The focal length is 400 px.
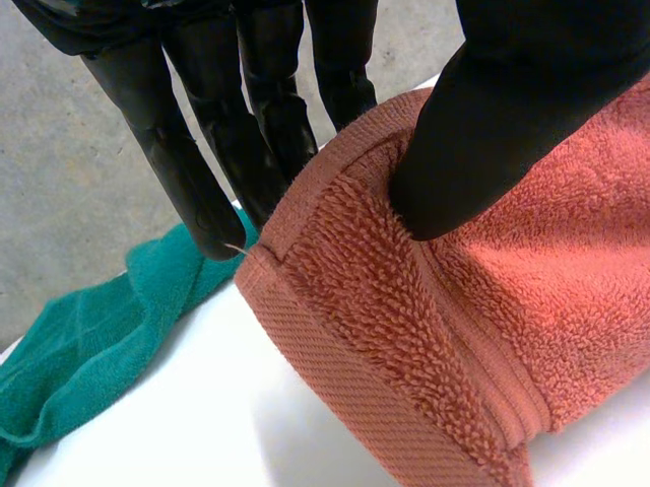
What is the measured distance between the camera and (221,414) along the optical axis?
260mm

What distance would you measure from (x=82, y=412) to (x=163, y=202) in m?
0.37

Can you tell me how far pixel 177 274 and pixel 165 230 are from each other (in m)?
0.29

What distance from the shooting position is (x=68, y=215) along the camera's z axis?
1.861ft

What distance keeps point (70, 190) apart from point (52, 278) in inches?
5.36

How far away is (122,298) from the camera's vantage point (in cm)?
45.6

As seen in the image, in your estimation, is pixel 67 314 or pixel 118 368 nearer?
pixel 118 368

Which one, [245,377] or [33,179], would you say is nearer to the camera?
[245,377]

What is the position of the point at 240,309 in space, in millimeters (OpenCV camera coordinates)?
(-76, 56, 353)

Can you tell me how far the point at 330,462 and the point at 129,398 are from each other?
192 mm

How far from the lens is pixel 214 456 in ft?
0.77

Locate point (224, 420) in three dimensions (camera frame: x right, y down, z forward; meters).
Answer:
(-0.065, 0.112, 0.255)

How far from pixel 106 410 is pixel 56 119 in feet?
1.36

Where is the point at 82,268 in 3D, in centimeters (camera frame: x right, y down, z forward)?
(-36.7, 3.2, 59.6)

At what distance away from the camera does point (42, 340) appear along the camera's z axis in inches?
20.15

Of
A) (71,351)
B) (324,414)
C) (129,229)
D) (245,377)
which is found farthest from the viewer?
(129,229)

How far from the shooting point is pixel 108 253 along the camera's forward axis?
0.60 metres

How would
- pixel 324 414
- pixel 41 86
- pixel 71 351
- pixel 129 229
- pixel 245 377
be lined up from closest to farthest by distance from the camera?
1. pixel 324 414
2. pixel 245 377
3. pixel 71 351
4. pixel 41 86
5. pixel 129 229

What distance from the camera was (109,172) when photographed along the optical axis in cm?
57.2

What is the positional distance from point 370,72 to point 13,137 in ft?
1.77

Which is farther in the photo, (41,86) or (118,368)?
(41,86)

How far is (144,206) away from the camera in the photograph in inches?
23.85

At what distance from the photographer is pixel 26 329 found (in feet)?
1.93
